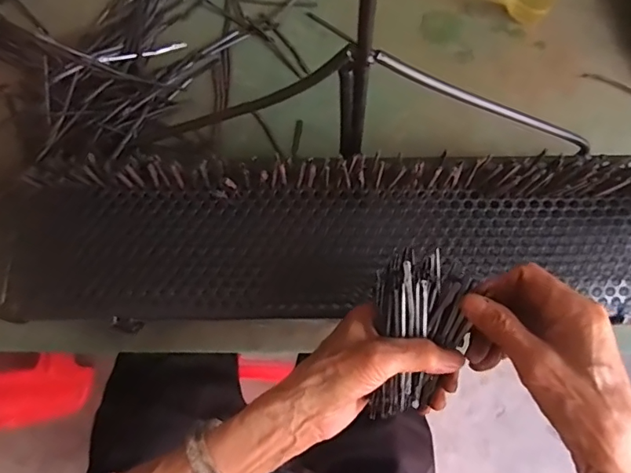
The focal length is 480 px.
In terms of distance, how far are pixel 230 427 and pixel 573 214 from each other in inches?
13.17

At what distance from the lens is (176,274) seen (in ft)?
1.375

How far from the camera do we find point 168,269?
421 millimetres

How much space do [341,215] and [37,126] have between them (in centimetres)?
35.9

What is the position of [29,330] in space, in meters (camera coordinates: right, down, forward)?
(-0.287, 0.094, 0.496)

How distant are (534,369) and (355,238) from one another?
183 millimetres

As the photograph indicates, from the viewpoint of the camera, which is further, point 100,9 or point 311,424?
point 100,9

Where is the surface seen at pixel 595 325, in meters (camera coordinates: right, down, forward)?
(0.167, 0.053, 0.285)

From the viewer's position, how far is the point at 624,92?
521 millimetres

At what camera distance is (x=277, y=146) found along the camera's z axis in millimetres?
530

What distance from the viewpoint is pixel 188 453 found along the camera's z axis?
0.336m

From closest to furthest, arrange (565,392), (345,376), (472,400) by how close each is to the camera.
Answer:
(565,392)
(345,376)
(472,400)

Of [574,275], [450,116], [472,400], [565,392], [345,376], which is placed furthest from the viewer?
[472,400]

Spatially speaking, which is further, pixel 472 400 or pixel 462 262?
pixel 472 400

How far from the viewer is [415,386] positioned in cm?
35.0

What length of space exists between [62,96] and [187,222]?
0.747 ft

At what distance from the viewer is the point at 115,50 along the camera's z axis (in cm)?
53.2

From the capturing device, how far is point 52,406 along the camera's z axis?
995mm

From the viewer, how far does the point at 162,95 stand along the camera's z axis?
532 mm

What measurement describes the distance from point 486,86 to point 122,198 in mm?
405

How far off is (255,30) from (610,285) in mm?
452

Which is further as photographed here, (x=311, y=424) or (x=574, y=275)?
(x=574, y=275)

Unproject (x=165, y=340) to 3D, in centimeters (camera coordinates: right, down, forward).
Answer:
(-14.9, 10.3, 49.1)
